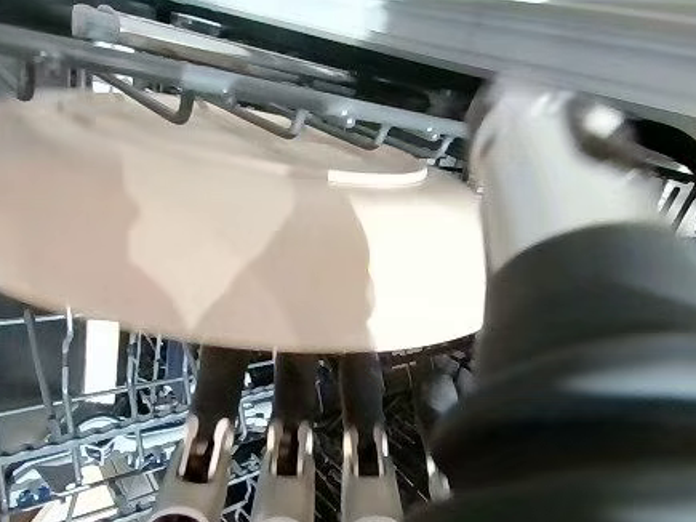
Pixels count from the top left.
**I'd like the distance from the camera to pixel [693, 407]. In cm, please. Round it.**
5 cm

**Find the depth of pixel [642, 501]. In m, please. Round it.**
0.04 m

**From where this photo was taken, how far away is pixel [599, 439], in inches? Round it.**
2 in

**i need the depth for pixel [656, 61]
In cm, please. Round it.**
17 cm

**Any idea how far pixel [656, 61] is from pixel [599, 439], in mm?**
158 mm

